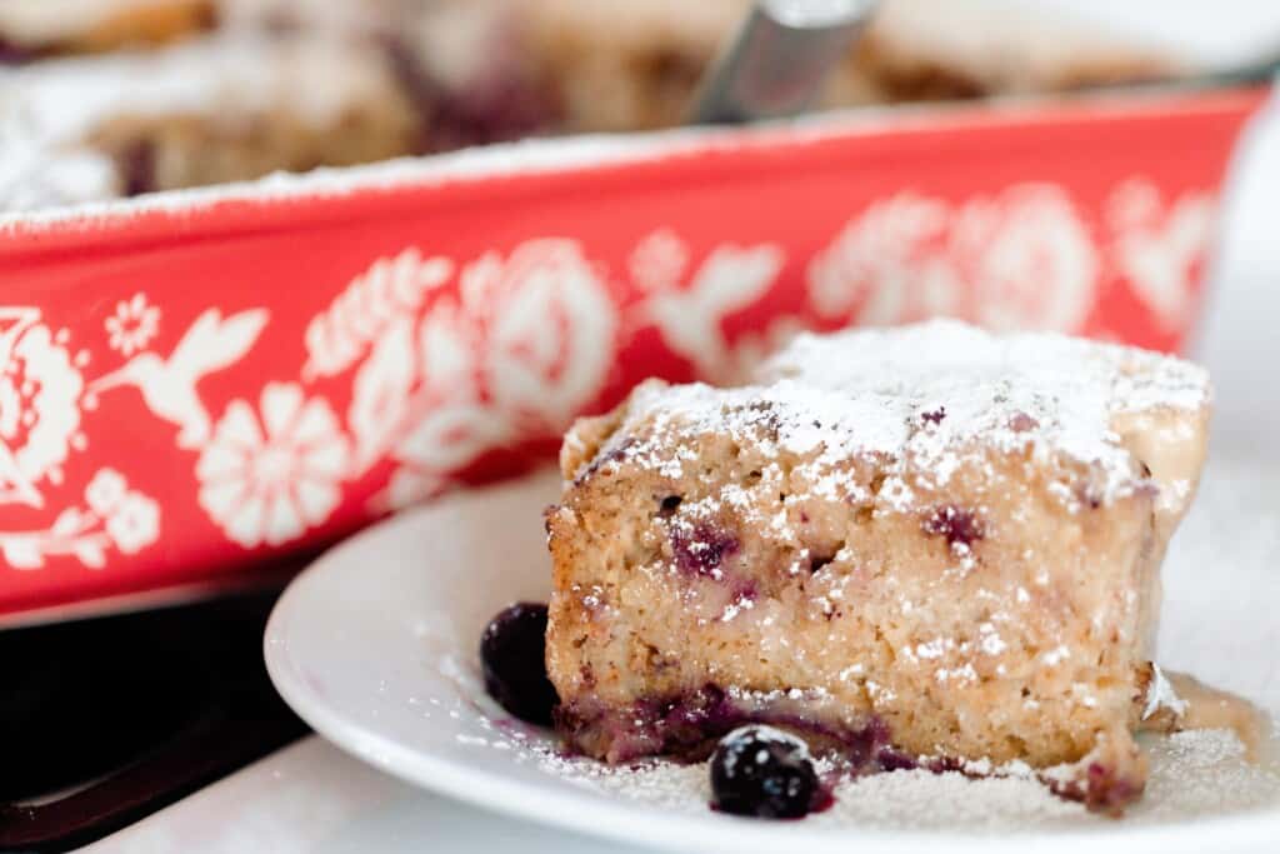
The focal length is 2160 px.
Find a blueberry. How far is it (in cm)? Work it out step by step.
Pixel: (519, 662)
Edge pixels: (511, 605), (528, 722)
Span in pixels = √((528 - 511)² + (722 - 605)²) = 118 px
True span ≈ 1.3 cm
Distance = focal length × true span / span in pixels = 2160 × 1.3 / 118 = 23.8 cm
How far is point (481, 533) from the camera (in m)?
0.278
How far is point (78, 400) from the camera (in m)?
0.245
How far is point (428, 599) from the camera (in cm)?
26.1
